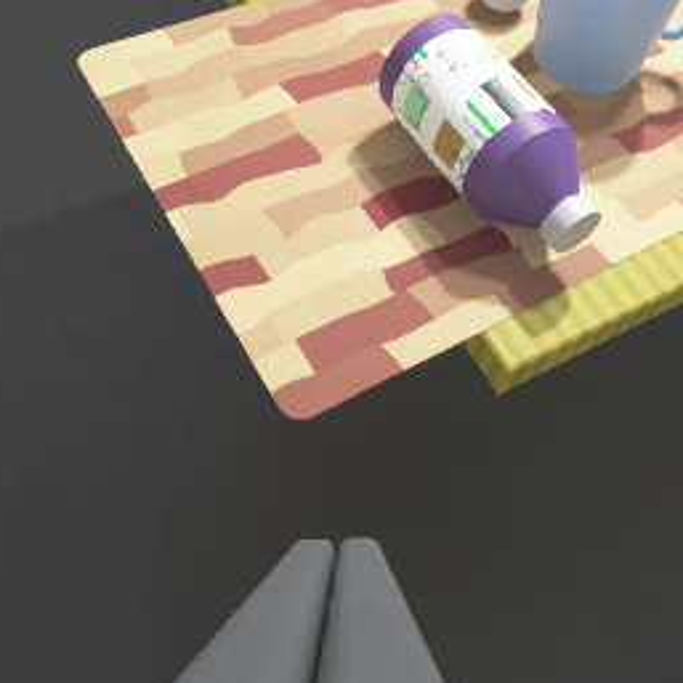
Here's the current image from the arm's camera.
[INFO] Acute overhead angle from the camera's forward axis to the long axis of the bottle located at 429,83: 33°
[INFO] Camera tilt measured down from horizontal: 60°
